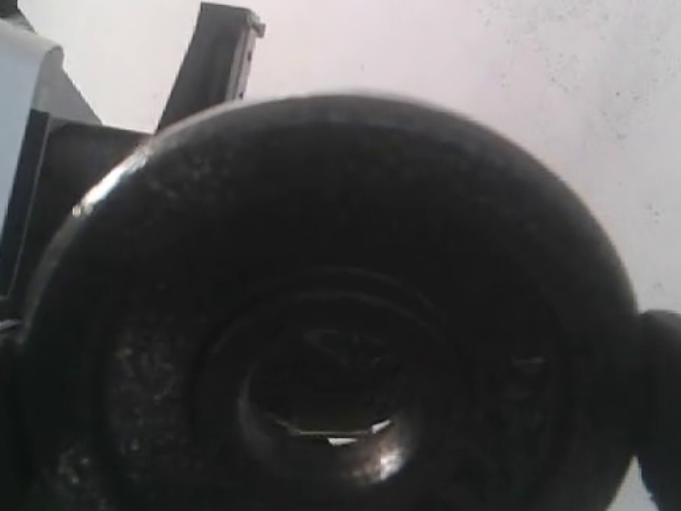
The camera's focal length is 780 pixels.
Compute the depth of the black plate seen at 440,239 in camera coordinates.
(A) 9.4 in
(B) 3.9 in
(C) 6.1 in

B

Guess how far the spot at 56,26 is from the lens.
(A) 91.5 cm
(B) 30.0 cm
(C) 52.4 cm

A

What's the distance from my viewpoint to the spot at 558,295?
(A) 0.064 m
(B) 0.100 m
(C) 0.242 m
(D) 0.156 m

B

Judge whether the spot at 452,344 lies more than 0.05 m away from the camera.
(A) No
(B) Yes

B

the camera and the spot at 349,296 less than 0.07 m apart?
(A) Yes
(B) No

B

